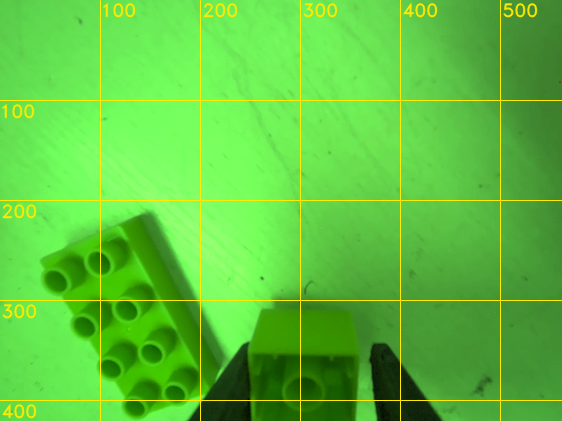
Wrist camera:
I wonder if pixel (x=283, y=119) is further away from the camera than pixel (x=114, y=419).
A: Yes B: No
B
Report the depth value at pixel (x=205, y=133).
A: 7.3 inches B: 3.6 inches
B
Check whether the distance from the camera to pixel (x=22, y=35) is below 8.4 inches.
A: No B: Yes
B
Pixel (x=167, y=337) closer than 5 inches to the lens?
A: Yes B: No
A
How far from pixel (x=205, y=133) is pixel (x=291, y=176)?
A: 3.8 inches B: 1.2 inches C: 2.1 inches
B
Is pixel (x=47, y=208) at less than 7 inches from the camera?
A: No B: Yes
B
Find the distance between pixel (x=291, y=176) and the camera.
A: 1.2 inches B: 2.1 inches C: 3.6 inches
C
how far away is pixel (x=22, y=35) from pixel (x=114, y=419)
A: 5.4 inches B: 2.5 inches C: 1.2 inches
A
